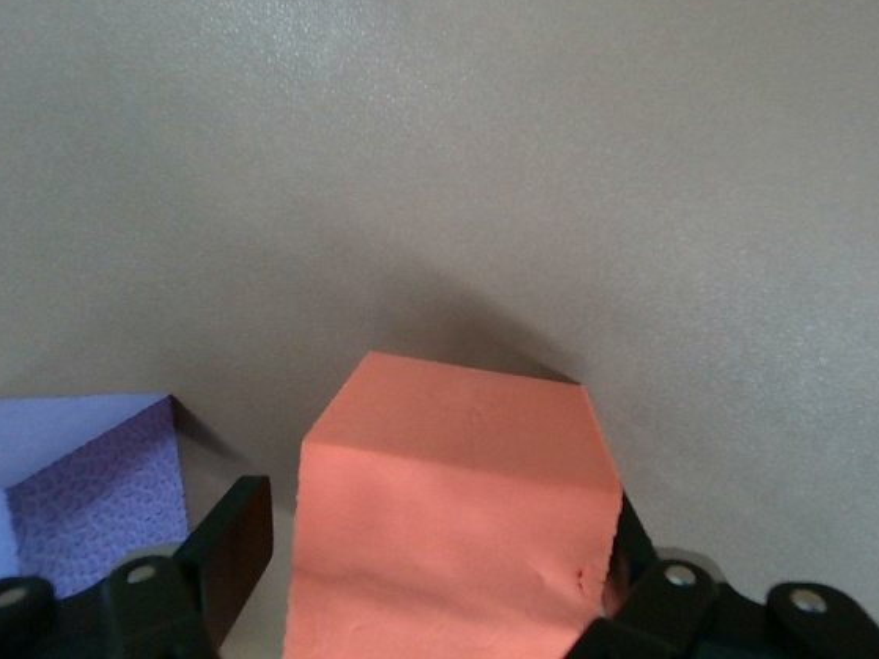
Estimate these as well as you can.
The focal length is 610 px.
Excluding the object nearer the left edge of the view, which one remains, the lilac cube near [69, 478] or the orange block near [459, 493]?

the orange block

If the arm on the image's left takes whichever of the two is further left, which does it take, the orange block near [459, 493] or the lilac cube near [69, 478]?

the lilac cube

